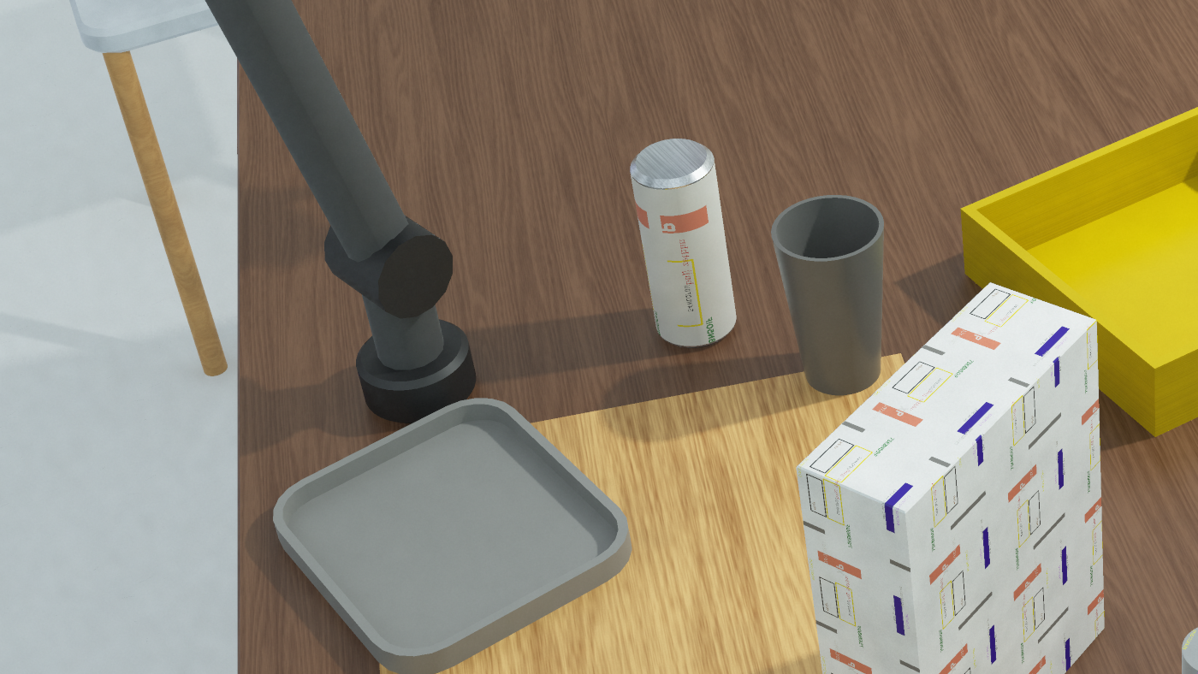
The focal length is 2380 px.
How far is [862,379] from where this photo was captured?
1.488 m

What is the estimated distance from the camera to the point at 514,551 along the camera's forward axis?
1.420m

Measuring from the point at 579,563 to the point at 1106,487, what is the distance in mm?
311

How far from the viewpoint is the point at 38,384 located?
2762 millimetres

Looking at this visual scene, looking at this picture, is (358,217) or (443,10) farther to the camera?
(443,10)

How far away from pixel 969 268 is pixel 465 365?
1.103ft

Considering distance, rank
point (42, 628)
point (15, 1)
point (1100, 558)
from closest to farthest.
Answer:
point (1100, 558) → point (42, 628) → point (15, 1)

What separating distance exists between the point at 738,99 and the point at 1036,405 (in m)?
0.672

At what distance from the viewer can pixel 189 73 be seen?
328.0cm

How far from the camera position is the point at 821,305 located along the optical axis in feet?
4.736

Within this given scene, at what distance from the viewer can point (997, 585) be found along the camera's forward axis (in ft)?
3.883

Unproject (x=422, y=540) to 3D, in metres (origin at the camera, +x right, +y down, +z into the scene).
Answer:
(-0.107, 0.123, 1.440)

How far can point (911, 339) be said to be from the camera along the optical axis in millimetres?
1527

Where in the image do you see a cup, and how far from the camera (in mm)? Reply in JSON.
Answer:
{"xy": [833, 288], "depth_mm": 1432}

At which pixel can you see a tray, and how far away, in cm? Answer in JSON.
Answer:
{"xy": [451, 535], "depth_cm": 144.0}

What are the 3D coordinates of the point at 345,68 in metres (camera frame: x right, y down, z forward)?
(-0.203, -0.214, 1.903)

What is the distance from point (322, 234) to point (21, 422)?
1100 mm

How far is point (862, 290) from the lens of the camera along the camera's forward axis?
1.440m

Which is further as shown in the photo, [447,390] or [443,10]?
[443,10]
